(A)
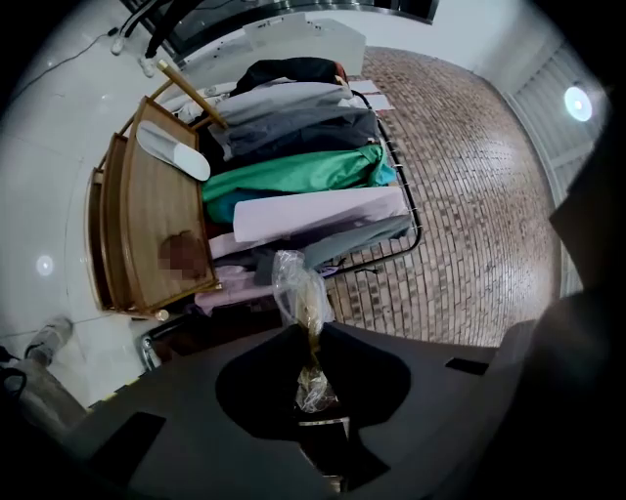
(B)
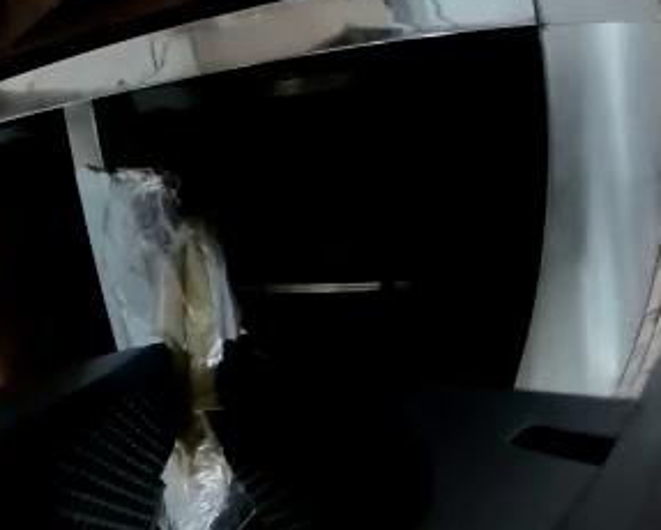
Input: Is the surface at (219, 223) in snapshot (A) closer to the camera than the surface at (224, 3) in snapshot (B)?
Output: no
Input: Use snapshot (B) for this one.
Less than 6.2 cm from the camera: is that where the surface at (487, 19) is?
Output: no
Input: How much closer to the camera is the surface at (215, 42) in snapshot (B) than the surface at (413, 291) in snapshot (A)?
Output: 66.0 cm
